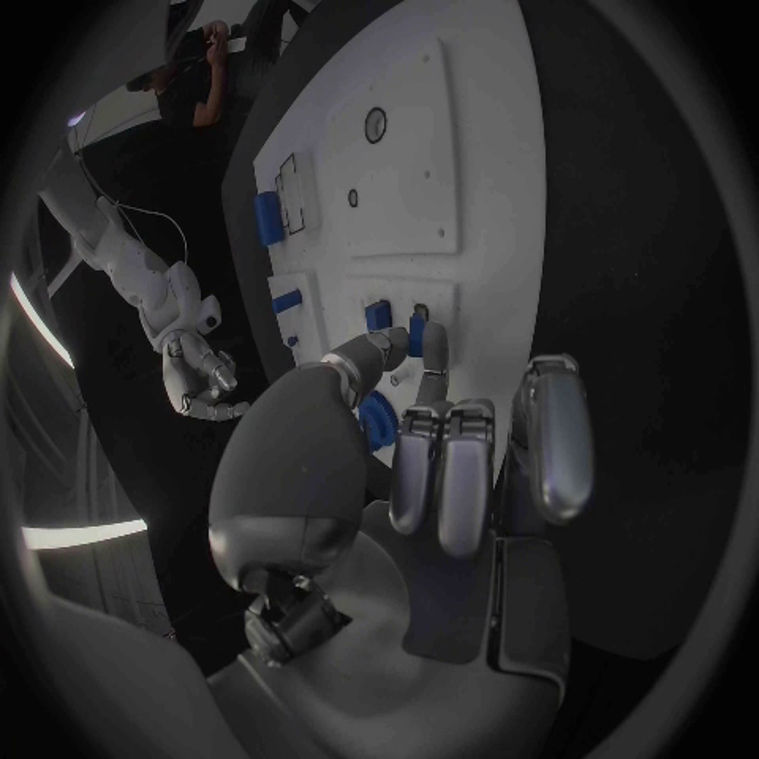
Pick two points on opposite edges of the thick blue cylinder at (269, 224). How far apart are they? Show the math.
Real size: about 5.7 cm
Endpoints: (264, 192), (273, 242)
Size in the image = sqrt((273 - 264)^2 + (242 - 192)^2) = 51 px
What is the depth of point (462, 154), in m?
0.092
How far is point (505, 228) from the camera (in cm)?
9.6
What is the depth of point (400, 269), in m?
0.158
